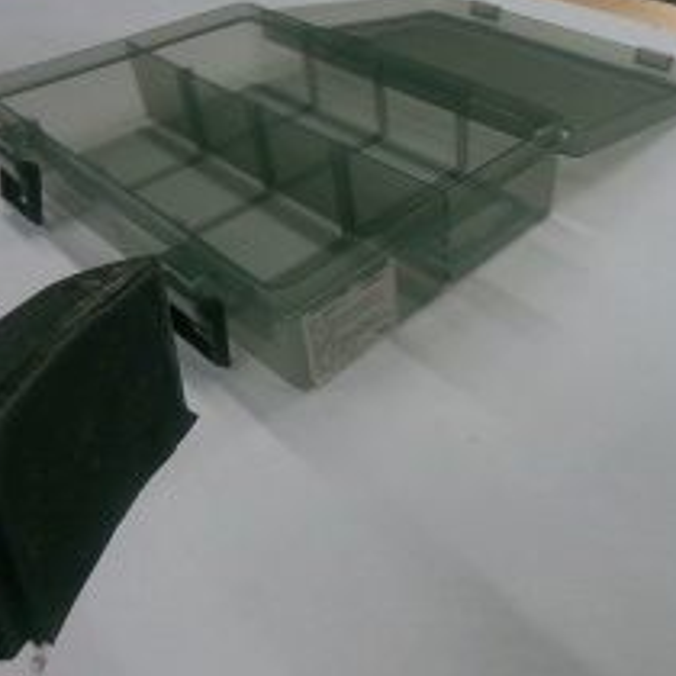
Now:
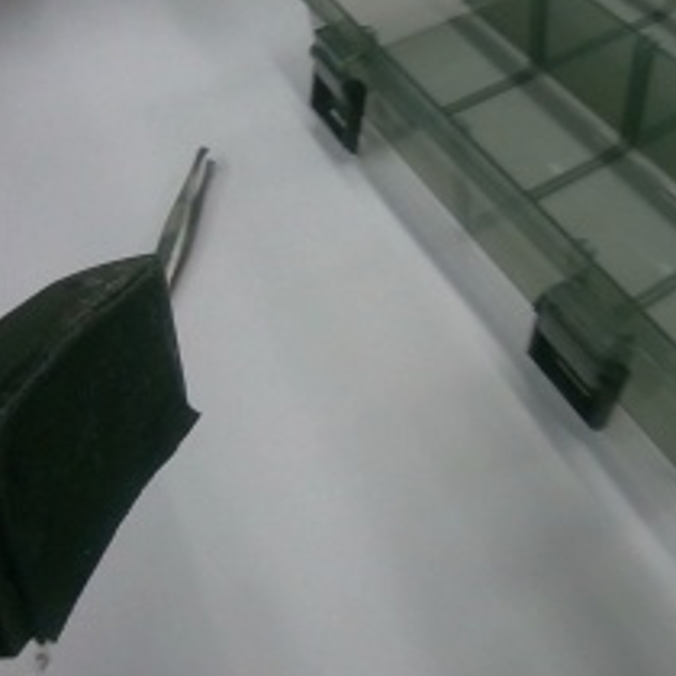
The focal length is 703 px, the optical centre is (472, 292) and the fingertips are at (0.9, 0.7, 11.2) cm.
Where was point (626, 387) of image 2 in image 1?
[227, 320]
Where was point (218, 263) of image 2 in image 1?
out of view
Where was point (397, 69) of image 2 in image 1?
[64, 149]
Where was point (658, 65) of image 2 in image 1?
[278, 127]
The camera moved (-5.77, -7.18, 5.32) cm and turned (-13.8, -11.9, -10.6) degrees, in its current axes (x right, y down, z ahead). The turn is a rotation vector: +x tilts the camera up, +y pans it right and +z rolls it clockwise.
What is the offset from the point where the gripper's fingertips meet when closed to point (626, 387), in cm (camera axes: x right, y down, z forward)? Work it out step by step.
Match in image 1: (227, 320)
Lens distortion: small
With the camera's turn undone = (227, 320) rotated by (13.8, 11.9, 10.6) degrees = (392, 120)
Disparity in y = 120 - 387 = -267 px
Pixels from centre = 120 - 292 = -172 px
Depth = (focal length * move down - pixels from centre * move ahead) / disparity = (703 * (-7.18) - (-172) * 5.32) / (-267) = (-5047.54 - (-915.04)) / (-267) = -4132.5 / (-267) = 15.5 cm
Right of the camera = (x - centre x) * depth / focal length = (626 - 472) * 15.5 / 703 = 3.4 cm
Down from the camera = (y - centre y) * depth / focal length = (387 - 292) * 15.5 / 703 = 2.1 cm
Offset = (right, down, depth) - fingertips = (3.4, 2.1, 15.5) - (0.9, 0.7, 11.2) = (2.5, 1.4, 4.3) cm
Between the fingers? no
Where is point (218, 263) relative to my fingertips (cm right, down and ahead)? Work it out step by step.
Match in image 1: out of view, so can't triangulate
Depth ~ 20.5 cm
Right of the camera = (x - centre x) * depth / focal length = (218 - 472) * 20.5 / 703 = -7.4 cm
Down from the camera = (y - centre y) * depth / focal length = (263 - 292) * 20.5 / 703 = -0.8 cm
Offset = (right, down, depth) - fingertips = (-7.4, -0.8, 20.5) - (0.9, 0.7, 11.2) = (-8.3, -1.5, 9.3) cm
Between the fingers? no
